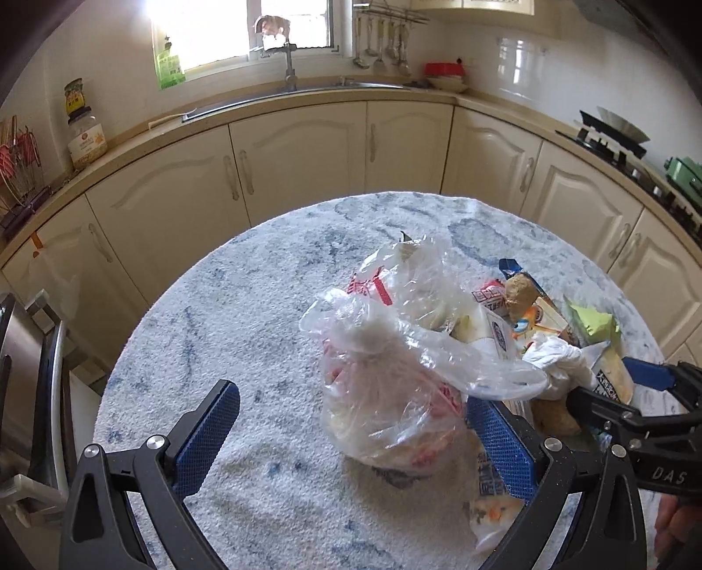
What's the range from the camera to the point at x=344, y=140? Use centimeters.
74.6cm

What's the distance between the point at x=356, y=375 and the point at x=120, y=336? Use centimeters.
100.8cm

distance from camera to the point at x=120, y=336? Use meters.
0.719m

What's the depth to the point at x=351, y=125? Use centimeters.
72.1cm

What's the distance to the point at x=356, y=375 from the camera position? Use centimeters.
11.7cm

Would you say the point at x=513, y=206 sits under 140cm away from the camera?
yes

